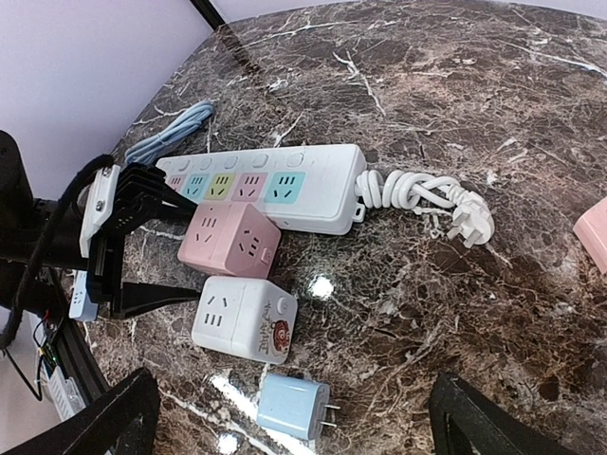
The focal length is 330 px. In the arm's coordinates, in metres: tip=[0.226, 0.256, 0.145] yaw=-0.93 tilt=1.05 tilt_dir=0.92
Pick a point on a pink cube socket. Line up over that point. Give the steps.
Pink cube socket: at (230, 239)
Spot straight below the gripper: (382, 395)
Offset right in the image ≈ -0.093 m
Offset up in the image ≈ 0.118 m
Image right, in the arm's axes = (cos(yaw), sin(yaw)) = (cos(-0.93), sin(-0.93)) = (0.598, -0.802)
Image up, in the arm's axes = (-sin(yaw), cos(yaw)) = (0.802, 0.598)
Move = offset right · image right + offset up · image up = -0.093 · (0.598, -0.802) + 0.118 · (0.802, 0.598) = (0.039, 0.145) m
Target = tip + move = (0.226, 0.256) + (0.039, 0.145) = (0.265, 0.401) m
Length of the move = √(0.039² + 0.145²) = 0.150 m
Lined up before moving (within 0.02 m)? 0.150 ≥ 0.02, so no
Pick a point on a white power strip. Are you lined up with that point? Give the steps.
White power strip: at (300, 185)
Spot straight below the gripper: (382, 395)
Offset right in the image ≈ -0.046 m
Offset up in the image ≈ 0.174 m
Image right, in the arm's axes = (cos(yaw), sin(yaw)) = (cos(-0.93), sin(-0.93)) = (0.598, -0.802)
Image up, in the arm's axes = (-sin(yaw), cos(yaw)) = (0.802, 0.598)
Move = offset right · image right + offset up · image up = -0.046 · (0.598, -0.802) + 0.174 · (0.802, 0.598) = (0.112, 0.141) m
Target = tip + move = (0.226, 0.256) + (0.112, 0.141) = (0.338, 0.397) m
Length of the move = √(0.112² + 0.141²) = 0.180 m
Lined up (within 0.02 m)? 0.180 ≥ 0.02, so no
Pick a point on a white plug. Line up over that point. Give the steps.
White plug: at (472, 223)
Spot straight below the gripper: (382, 395)
Offset right in the image ≈ 0.083 m
Offset up in the image ≈ 0.106 m
Image right, in the arm's axes = (cos(yaw), sin(yaw)) = (cos(-0.93), sin(-0.93)) = (0.598, -0.802)
Image up, in the arm's axes = (-sin(yaw), cos(yaw)) = (0.802, 0.598)
Move = offset right · image right + offset up · image up = 0.083 · (0.598, -0.802) + 0.106 · (0.802, 0.598) = (0.135, -0.003) m
Target = tip + move = (0.226, 0.256) + (0.135, -0.003) = (0.361, 0.253) m
Length of the move = √(0.135² + (-0.003)²) = 0.135 m
Lined up before moving (within 0.02 m)? 0.135 ≥ 0.02, so no
